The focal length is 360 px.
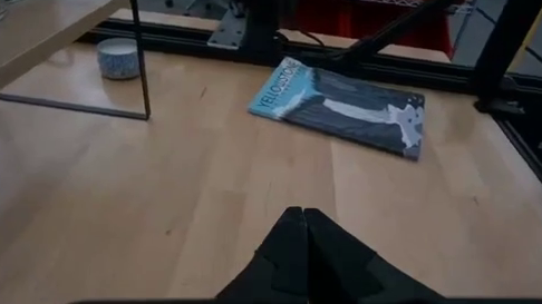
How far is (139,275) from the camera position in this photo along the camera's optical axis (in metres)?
0.27

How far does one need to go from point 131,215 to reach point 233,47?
0.35 metres

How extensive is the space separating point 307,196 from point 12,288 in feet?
0.81

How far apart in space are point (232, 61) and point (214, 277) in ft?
1.29

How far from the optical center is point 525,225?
351 millimetres

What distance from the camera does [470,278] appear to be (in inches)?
11.61

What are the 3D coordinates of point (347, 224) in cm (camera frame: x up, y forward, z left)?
(-6.7, 33.0, -7.0)

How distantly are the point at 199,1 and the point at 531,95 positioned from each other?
3.00 metres

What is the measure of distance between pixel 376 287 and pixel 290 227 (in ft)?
0.10

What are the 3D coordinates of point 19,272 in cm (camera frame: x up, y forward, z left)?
(-8.8, 26.0, 18.4)

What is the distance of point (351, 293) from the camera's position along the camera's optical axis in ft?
0.20

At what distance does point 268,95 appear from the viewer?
0.49 m

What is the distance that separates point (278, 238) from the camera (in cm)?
8.2

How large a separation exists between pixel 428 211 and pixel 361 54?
0.30 m

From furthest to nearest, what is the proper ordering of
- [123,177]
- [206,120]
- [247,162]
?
1. [206,120]
2. [247,162]
3. [123,177]

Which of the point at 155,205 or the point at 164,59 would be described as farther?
the point at 164,59

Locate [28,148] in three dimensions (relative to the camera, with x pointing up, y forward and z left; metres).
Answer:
(0.003, 0.368, 0.248)

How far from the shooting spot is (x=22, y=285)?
25.2 centimetres

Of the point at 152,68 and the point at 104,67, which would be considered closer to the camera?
the point at 104,67

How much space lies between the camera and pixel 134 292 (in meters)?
0.26

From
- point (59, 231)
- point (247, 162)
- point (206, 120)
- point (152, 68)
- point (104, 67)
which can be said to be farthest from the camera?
point (152, 68)

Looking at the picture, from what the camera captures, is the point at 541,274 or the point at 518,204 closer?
the point at 541,274

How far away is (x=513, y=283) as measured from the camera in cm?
29.5
